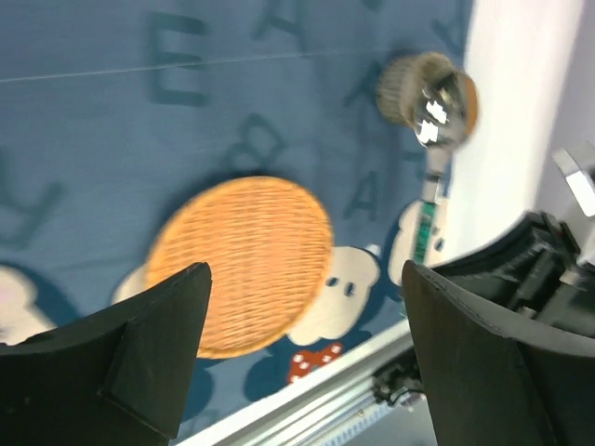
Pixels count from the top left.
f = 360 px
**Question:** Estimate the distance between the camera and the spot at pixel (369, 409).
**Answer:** 56.4 centimeters.

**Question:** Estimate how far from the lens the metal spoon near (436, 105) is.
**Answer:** 32.9 centimeters.

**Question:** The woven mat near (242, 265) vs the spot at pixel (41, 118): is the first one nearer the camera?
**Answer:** No.

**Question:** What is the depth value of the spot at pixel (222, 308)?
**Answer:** 33.6 centimeters.

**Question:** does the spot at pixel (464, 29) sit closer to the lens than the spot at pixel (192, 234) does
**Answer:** No.

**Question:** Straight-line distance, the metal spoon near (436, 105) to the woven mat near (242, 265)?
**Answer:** 23.0 centimeters.

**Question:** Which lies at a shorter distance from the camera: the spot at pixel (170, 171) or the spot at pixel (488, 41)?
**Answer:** The spot at pixel (170, 171).

